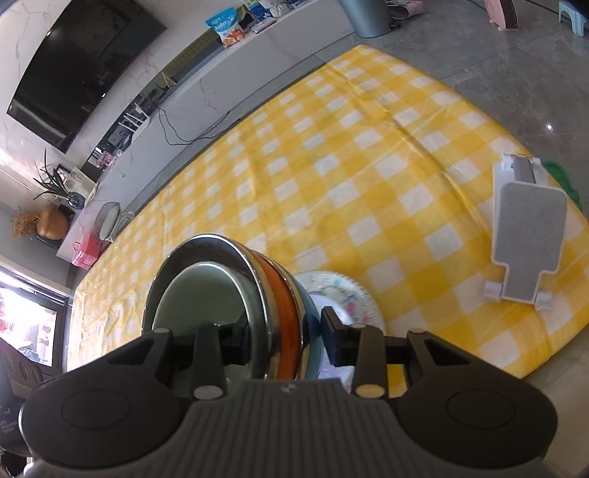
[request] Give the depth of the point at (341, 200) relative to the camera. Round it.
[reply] 30cm
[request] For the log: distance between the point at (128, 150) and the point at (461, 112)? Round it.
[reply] 186cm
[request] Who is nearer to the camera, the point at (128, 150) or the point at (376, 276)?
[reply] the point at (376, 276)
